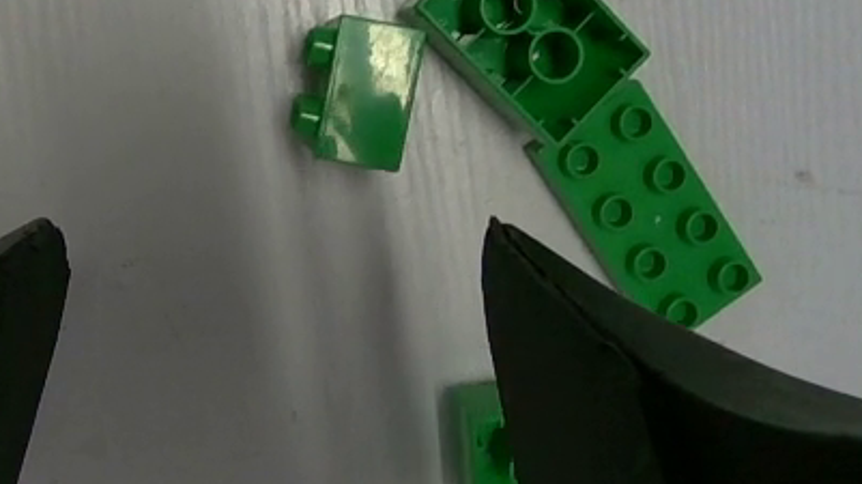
Without any mirroring error, which side of the gripper does the dark green lego @ 506,11 show up on in the camera image, right or left? Answer: Right.
Which would be the incorrect pick if the instruction was 'take the one on the right in this view', the dark green lego @ 506,11 or the green brick @ 362,61? Answer: The green brick.
